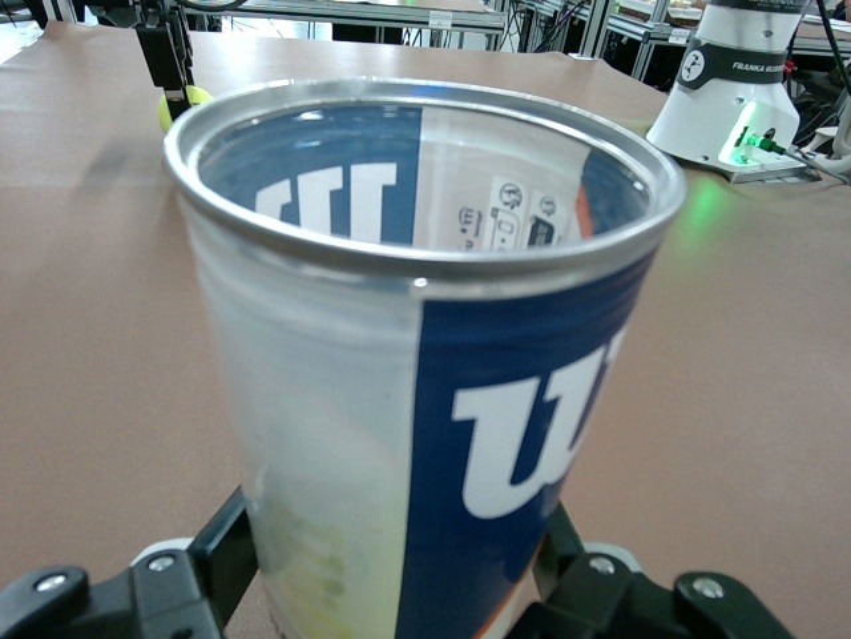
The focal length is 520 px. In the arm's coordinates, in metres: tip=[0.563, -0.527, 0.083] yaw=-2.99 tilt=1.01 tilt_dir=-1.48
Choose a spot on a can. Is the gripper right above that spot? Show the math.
Can: pixel (423, 253)
Spot straight below the gripper: (389, 630)
Gap right in the image ≈ 0.000 m
Gap up in the image ≈ -0.033 m (measured parallel to the ground, though from here the point appears above the landing spot)
Image right, in the arm's axes = (cos(yaw), sin(yaw)) = (cos(-2.99), sin(-2.99)) = (-0.989, -0.151)
Image up, in the arm's axes = (-sin(yaw), cos(yaw)) = (0.151, -0.989)
Move = gap right × image right + gap up × image up = 0.000 × (-0.989, -0.151) + (-0.033) × (0.151, -0.989) = (-0.005, 0.033) m
Target = tip + move = (0.563, -0.527) + (-0.005, 0.033) = (0.558, -0.494) m
Distance to move = √((-0.005)² + 0.033²) = 0.033 m
Lined up (within 0.02 m)? 0.033 ≥ 0.02, so no
